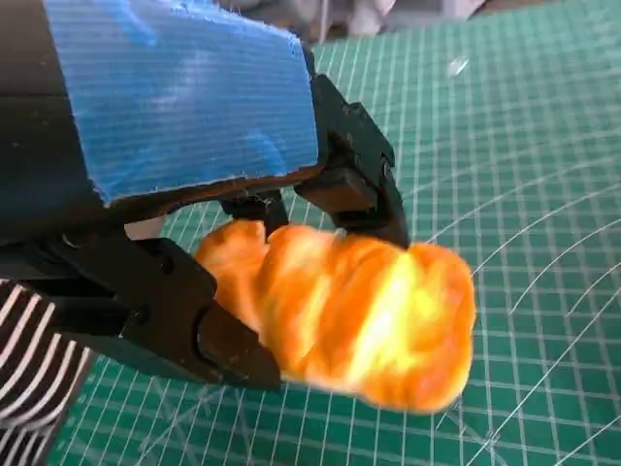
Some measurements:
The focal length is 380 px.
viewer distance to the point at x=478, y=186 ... 7.6 in
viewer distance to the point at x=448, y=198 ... 7.7 in
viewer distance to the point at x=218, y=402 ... 6.5 in
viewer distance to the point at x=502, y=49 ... 10.0 in
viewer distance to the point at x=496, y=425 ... 5.2 in
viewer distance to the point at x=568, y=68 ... 8.9 in
